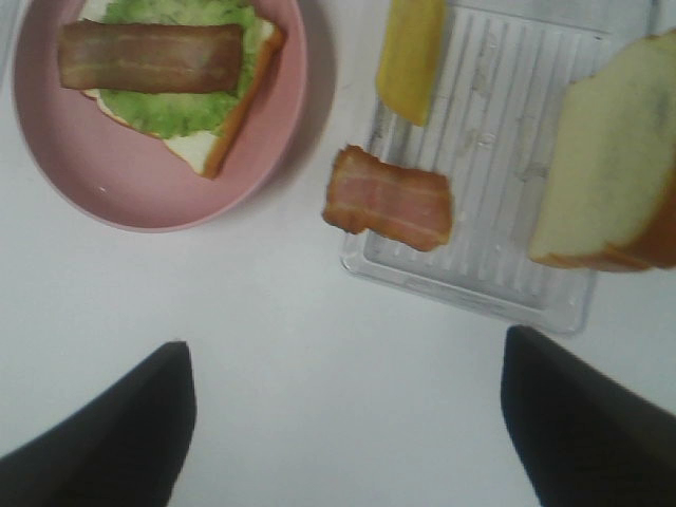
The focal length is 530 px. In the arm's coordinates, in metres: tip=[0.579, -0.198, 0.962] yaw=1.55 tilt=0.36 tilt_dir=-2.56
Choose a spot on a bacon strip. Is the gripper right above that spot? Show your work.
Bacon strip: at (395, 201)
Spot straight below the gripper: (401, 259)
Gap right in the image ≈ -0.004 m
Gap up in the image ≈ 0.038 m
Image right, in the arm's axes = (cos(yaw), sin(yaw)) = (cos(1.55), sin(1.55)) = (0.021, 1.000)
Image up, in the arm's axes = (-sin(yaw), cos(yaw)) = (-1.000, 0.021)
Move = gap right * image right + gap up * image up = -0.004 * (0.021, 1.000) + 0.038 * (-1.000, 0.021) = (-0.038, -0.003) m
Target = tip + move = (0.579, -0.198) + (-0.038, -0.003) = (0.541, -0.201) m
Distance to move = sqrt((-0.038)^2 + (-0.003)^2) = 0.038 m
Lined up (within 0.02 m)? 0.038 >= 0.02, so no
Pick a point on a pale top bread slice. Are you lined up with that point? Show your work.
Pale top bread slice: at (606, 217)
Spot straight below the gripper: (401, 259)
Gap right in the image ≈ 0.090 m
Gap up in the image ≈ 0.032 m
Image right, in the arm's axes = (cos(yaw), sin(yaw)) = (cos(1.55), sin(1.55)) = (0.021, 1.000)
Image up, in the arm's axes = (-sin(yaw), cos(yaw)) = (-1.000, 0.021)
Move = gap right * image right + gap up * image up = 0.090 * (0.021, 1.000) + 0.032 * (-1.000, 0.021) = (-0.030, 0.091) m
Target = tip + move = (0.579, -0.198) + (-0.030, 0.091) = (0.549, -0.107) m
Distance to move = sqrt((-0.030)^2 + 0.091^2) = 0.096 m
Lined up (within 0.02 m)? 0.096 >= 0.02, so no
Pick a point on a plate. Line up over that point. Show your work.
Plate: at (116, 173)
Spot straight below the gripper: (401, 259)
Gap right in the image ≈ -0.199 m
Gap up in the image ≈ 0.055 m
Image right, in the arm's axes = (cos(yaw), sin(yaw)) = (cos(1.55), sin(1.55)) = (0.021, 1.000)
Image up, in the arm's axes = (-sin(yaw), cos(yaw)) = (-1.000, 0.021)
Move = gap right * image right + gap up * image up = -0.199 * (0.021, 1.000) + 0.055 * (-1.000, 0.021) = (-0.059, -0.198) m
Target = tip + move = (0.579, -0.198) + (-0.059, -0.198) = (0.520, -0.396) m
Distance to move = sqrt((-0.059)^2 + (-0.198)^2) = 0.207 m
Lined up before the move (within 0.02 m)? 0.207 >= 0.02, so no
